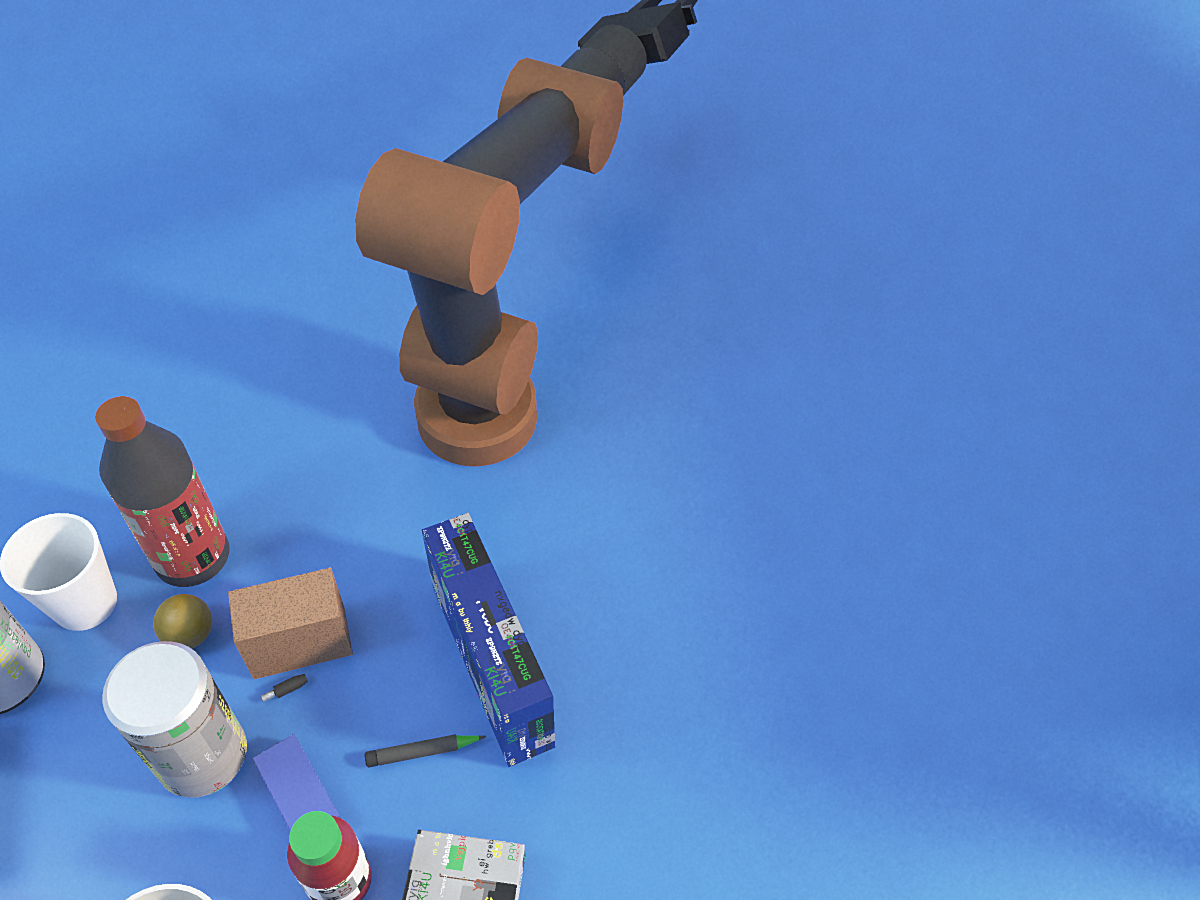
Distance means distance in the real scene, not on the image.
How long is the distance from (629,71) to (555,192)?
0.178 m

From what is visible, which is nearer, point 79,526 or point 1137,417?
point 79,526

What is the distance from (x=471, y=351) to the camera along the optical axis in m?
0.907

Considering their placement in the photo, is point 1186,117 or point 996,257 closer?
point 996,257

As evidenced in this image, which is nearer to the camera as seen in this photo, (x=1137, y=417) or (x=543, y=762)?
(x=543, y=762)

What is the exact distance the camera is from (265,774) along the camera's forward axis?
0.821 meters

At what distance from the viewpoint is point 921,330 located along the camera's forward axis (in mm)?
1107

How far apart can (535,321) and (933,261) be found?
15.96 inches

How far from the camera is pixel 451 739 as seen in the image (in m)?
0.847

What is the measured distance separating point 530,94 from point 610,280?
0.212 metres

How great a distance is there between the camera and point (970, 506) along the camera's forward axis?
0.989m

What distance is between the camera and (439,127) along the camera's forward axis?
127.3 cm

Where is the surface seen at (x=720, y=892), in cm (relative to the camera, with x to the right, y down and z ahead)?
(8.3, 30.5, 79.8)

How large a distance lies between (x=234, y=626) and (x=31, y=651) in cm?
16.0

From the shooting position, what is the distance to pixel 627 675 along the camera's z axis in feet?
2.926

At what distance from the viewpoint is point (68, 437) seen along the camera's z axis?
101.7 cm

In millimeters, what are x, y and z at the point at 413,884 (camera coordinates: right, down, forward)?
(-124, 289, 771)
